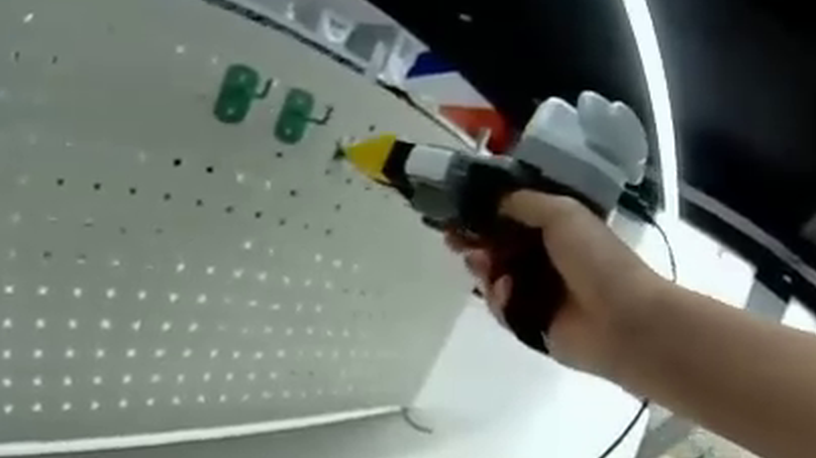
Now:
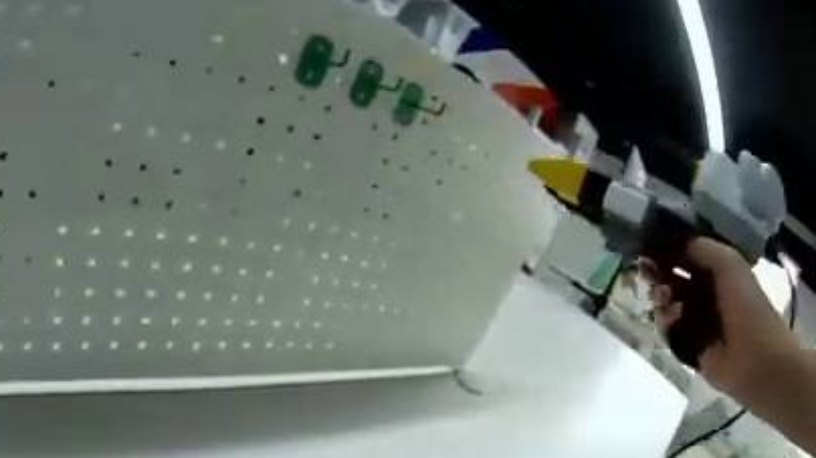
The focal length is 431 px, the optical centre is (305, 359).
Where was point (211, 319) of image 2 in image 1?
[137, 376]
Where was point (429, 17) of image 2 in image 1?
[377, 42]
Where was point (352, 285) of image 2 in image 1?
[286, 331]
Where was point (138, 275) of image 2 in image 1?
[66, 332]
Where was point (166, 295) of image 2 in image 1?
[93, 353]
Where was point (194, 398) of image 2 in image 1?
[129, 456]
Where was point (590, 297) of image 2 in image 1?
hidden
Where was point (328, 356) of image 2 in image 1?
[267, 404]
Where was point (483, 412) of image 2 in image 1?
[434, 450]
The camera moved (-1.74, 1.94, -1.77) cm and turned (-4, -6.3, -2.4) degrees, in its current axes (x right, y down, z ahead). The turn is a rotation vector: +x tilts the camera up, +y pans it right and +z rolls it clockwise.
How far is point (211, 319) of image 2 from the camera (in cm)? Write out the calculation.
Same point in image 1: (137, 376)
Lens distortion: too large to triangulate
Estimated depth ≈ 38.1 cm
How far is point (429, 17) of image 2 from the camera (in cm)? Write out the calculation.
Same point in image 1: (377, 42)
Lens distortion: too large to triangulate
Estimated depth ≈ 204.5 cm
